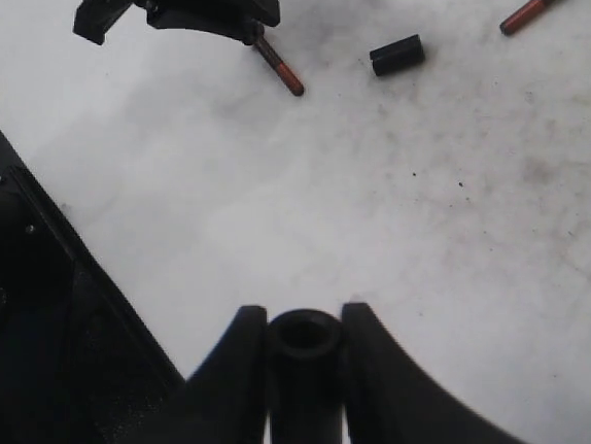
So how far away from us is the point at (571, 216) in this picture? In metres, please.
0.279 m.

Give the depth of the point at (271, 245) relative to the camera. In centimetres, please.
35.2 cm.

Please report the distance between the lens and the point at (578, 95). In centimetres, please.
28.9 cm.

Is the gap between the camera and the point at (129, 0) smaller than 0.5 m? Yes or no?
Yes.

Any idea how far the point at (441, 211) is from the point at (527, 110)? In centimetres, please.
7.8 cm.

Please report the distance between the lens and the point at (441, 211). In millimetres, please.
308 mm.

